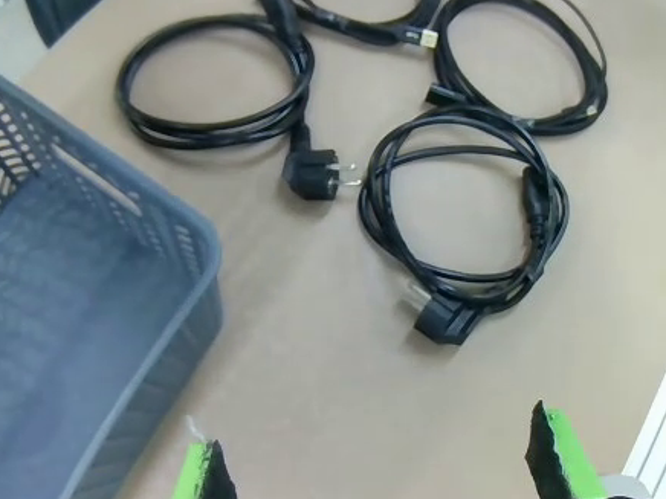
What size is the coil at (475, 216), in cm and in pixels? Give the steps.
Real size ≈ 15.8 cm
Endpoints: (401, 127), (534, 286)
Size in the image = √((534 - 401)² + (286 - 127)²) = 207 px
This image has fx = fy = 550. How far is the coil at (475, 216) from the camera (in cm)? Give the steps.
Depth = focal length · real size / size in the image = 550 · 15.8 / 207 = 42.0 cm
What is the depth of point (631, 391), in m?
0.409
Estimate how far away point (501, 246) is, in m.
0.418
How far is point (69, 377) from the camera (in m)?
0.336
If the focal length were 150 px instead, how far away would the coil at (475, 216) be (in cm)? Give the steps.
Depth = focal length · real size / size in the image = 150 · 15.8 / 207 = 11.4 cm
